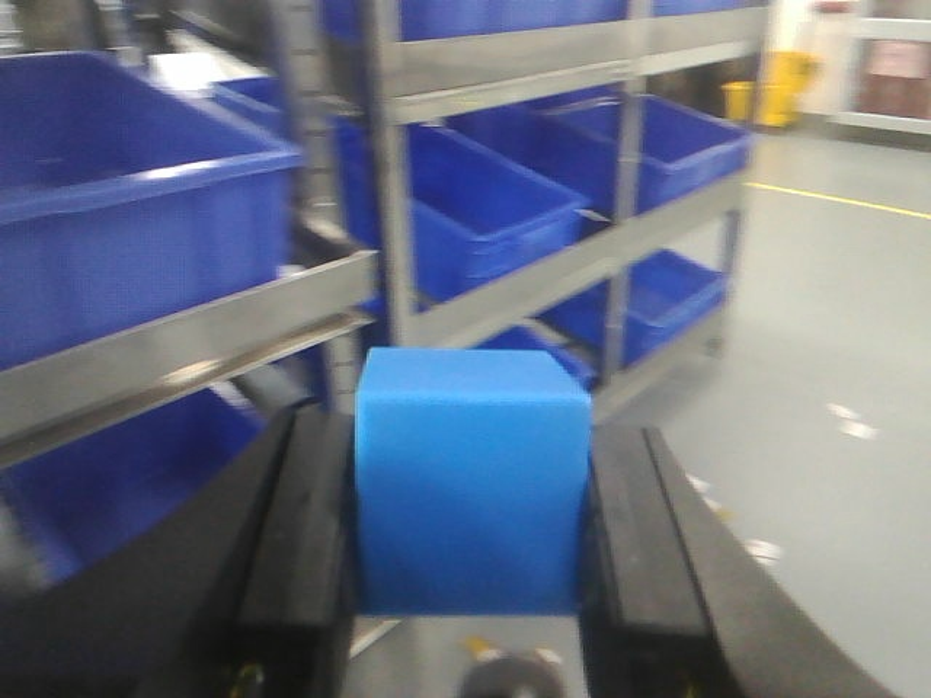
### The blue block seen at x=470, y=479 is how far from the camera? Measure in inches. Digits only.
3.9

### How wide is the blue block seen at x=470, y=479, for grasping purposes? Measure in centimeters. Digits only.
3.2

